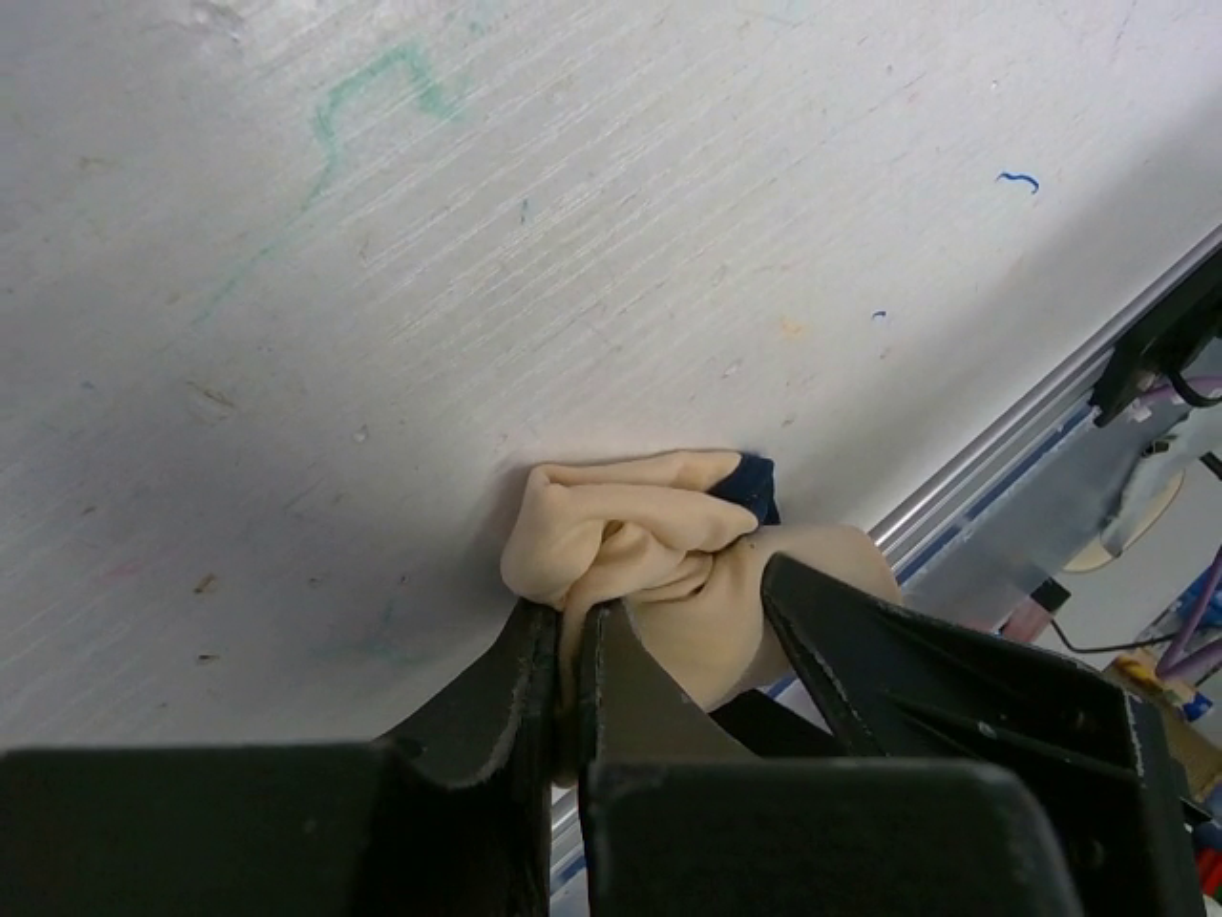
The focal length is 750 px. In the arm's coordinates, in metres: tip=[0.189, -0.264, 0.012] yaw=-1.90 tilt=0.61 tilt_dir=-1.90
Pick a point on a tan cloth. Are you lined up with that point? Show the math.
Tan cloth: pixel (634, 533)
Spot straight below the gripper: (568, 569)
Error right in the picture ≈ 0.007 m
Error up in the picture ≈ 0.018 m
Picture right, in the arm's axes = (cos(yaw), sin(yaw)) = (cos(-1.90), sin(-1.90)) = (-0.323, -0.946)
Picture up, in the arm's axes = (-sin(yaw), cos(yaw)) = (0.946, -0.323)
Move = error right × picture right + error up × picture up = 0.007 × (-0.323, -0.946) + 0.018 × (0.946, -0.323) = (0.015, -0.012) m
Target = tip + move = (0.189, -0.264) + (0.015, -0.012) = (0.204, -0.276) m
Distance to move = √(0.015² + (-0.012)²) = 0.019 m
Lined up (within 0.02 m)? 0.019 < 0.02, so yes
